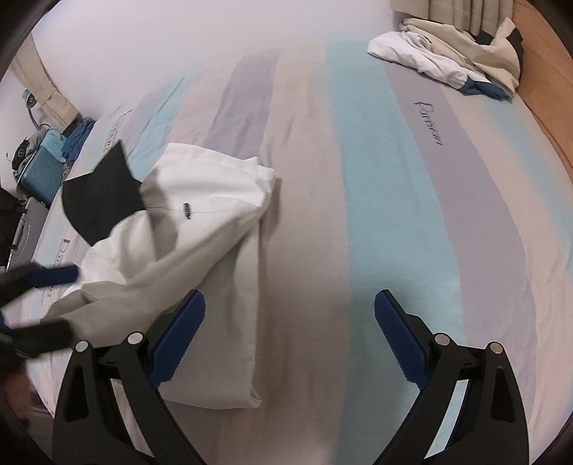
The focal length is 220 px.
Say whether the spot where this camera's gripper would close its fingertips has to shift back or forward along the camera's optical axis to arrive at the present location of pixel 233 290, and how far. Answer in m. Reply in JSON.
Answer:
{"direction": "forward", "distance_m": 0.107}

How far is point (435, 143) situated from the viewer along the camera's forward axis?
0.316m

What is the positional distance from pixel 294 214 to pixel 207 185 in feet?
0.404

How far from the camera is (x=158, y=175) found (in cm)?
26.4

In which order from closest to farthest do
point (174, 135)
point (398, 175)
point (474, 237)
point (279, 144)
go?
point (474, 237) → point (398, 175) → point (279, 144) → point (174, 135)

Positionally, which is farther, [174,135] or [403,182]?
[174,135]

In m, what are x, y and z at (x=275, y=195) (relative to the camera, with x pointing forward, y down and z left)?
(0.326, -0.062, 0.021)

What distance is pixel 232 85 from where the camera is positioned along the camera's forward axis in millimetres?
491

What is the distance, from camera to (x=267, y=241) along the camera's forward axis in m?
0.293

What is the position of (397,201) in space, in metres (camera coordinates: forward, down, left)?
(0.286, -0.051, -0.154)

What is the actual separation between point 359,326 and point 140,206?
0.960 ft

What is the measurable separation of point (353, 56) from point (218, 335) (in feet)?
2.286

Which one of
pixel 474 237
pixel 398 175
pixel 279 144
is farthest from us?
pixel 279 144

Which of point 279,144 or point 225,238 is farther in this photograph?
point 279,144

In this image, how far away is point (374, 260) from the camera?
25.6cm

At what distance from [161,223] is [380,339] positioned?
1.010 feet

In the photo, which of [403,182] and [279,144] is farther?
[279,144]

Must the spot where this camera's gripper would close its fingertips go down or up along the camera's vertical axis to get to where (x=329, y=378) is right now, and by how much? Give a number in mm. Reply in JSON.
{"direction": "down", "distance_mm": 117}

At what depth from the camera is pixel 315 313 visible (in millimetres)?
242

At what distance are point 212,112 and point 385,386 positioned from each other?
0.623 meters

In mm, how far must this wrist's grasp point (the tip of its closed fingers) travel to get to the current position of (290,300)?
129

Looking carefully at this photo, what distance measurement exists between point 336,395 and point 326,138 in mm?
386

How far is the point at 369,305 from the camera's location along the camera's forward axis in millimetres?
234

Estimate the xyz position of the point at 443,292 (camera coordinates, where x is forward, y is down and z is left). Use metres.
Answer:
(0.219, 0.067, -0.190)

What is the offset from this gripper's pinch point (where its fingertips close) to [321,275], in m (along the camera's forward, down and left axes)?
(0.131, 0.008, -0.037)

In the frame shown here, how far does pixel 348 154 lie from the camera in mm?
338

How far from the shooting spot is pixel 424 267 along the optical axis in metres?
0.239
